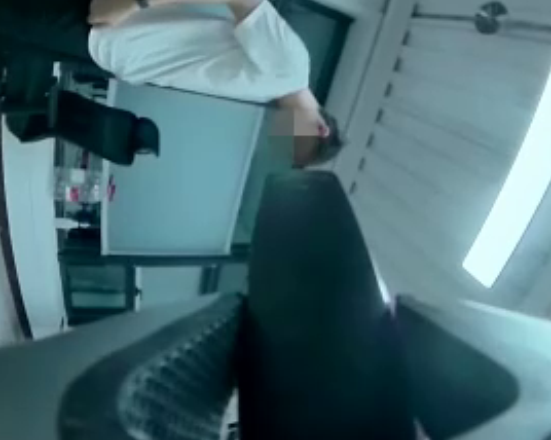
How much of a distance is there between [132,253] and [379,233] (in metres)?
2.261

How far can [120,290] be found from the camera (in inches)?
127.09

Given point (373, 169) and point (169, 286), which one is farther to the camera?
point (169, 286)

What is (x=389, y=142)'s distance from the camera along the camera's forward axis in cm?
243.5

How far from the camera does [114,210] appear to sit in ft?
8.492

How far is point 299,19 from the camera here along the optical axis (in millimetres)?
2285

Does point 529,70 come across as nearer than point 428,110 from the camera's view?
Yes

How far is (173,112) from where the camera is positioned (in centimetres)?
231.5

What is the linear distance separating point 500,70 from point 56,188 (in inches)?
127.91

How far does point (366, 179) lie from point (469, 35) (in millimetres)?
1487

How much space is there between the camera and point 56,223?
93.55 inches

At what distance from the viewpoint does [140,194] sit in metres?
2.597

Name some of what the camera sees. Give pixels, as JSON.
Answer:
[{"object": "telephone", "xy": [313, 356]}]

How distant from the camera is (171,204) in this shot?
276.6cm

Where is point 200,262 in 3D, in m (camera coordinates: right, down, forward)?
(-0.757, 0.436, 3.183)

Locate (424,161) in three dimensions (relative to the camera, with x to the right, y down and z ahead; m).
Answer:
(1.121, -0.413, 2.129)

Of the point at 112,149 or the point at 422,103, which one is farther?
the point at 422,103

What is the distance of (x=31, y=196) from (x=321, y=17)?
2822mm
